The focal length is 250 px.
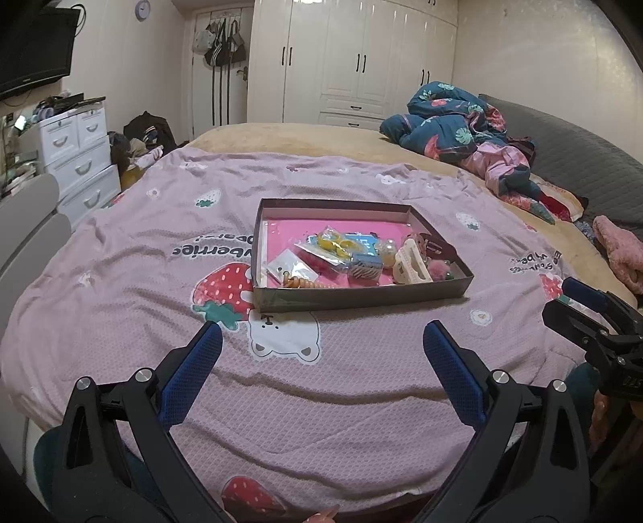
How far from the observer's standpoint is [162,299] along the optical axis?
25.5 centimetres

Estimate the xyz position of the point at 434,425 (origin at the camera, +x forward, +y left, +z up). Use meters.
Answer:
(0.179, -0.110, -0.163)

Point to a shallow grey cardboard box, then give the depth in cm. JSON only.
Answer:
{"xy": [361, 297], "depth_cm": 28.2}

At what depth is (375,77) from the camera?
2.187 metres

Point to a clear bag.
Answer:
(335, 241)

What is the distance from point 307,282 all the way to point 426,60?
125.56 inches

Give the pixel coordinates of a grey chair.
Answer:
(41, 253)

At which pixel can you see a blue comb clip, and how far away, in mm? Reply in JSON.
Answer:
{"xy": [367, 265], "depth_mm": 319}

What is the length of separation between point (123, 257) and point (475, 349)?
1.712ft

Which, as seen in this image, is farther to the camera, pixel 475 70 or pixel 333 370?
pixel 475 70

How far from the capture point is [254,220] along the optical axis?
0.417m

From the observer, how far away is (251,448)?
0.150 meters

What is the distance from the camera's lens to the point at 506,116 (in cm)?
141.5

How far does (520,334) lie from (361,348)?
248 millimetres

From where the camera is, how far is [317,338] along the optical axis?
0.828 feet

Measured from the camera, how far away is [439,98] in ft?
3.898

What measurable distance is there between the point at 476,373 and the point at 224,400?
201 millimetres

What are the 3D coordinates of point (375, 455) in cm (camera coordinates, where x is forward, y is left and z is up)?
(15.7, -4.7, -17.0)

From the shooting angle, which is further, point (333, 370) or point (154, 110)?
point (154, 110)

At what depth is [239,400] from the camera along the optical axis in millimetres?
185

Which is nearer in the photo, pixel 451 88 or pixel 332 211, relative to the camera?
pixel 332 211
